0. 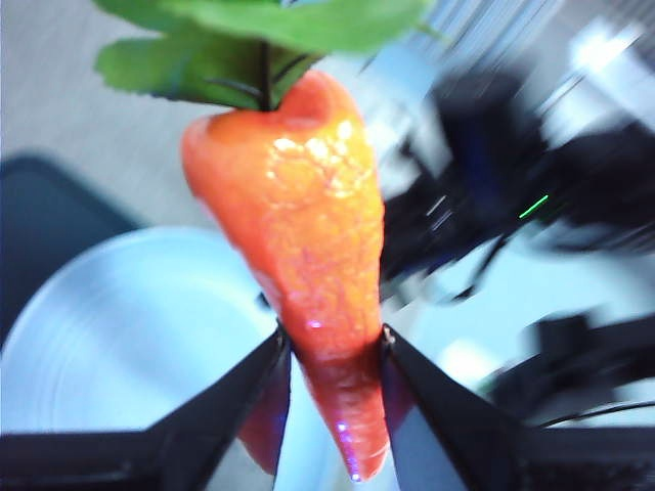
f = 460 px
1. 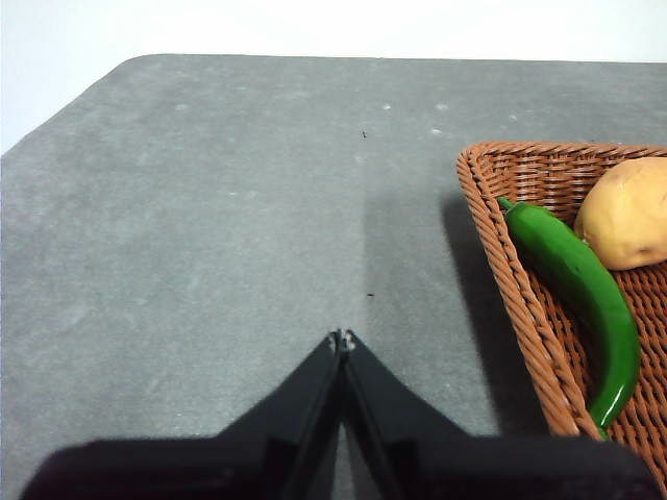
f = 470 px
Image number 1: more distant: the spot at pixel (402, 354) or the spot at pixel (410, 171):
The spot at pixel (410, 171).
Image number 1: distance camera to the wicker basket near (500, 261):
23.1 cm.
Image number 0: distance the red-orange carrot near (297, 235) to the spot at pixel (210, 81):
3.4 cm.
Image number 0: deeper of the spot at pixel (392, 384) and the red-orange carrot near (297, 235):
The spot at pixel (392, 384).
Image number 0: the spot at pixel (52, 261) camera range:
37.9 cm.
